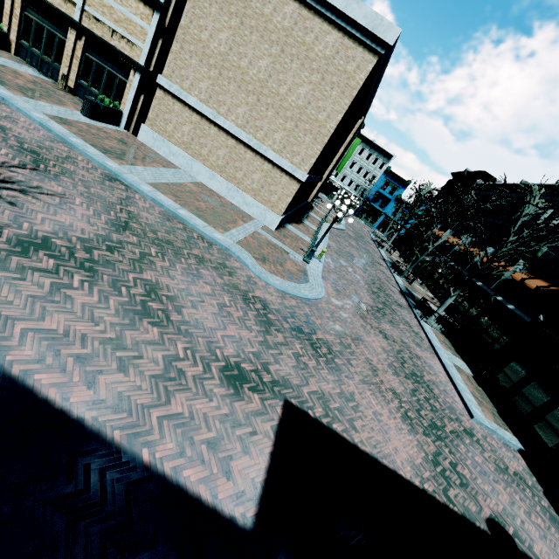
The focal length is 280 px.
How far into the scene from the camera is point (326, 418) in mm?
6363

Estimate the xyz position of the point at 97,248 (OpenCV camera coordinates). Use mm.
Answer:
(-4403, -750, 6758)

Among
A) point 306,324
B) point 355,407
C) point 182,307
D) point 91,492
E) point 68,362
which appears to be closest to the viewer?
point 91,492

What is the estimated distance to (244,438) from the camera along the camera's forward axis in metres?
4.89

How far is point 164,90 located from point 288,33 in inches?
273

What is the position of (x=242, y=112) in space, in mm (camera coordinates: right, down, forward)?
(-1917, -8640, 14438)

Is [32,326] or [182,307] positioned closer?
[32,326]

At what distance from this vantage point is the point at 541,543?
23.0ft

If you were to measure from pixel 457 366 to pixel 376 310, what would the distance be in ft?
16.3

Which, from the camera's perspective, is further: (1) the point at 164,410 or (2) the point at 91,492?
(1) the point at 164,410

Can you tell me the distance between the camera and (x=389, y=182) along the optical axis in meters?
56.4

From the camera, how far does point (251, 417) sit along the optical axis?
5.32 metres

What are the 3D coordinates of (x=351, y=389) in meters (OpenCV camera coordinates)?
(2.03, 3.08, 7.86)

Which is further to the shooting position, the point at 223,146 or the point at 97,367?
the point at 223,146

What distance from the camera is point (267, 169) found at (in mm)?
15102

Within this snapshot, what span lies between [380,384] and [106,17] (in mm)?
21208

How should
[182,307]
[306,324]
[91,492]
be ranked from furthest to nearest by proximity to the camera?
[306,324] → [182,307] → [91,492]

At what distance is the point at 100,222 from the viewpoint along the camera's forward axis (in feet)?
25.2

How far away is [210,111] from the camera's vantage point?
1464cm

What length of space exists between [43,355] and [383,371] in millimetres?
9293

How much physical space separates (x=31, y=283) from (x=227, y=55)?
14.2 m

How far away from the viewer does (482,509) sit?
6.80 metres

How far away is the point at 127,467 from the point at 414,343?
1361 cm
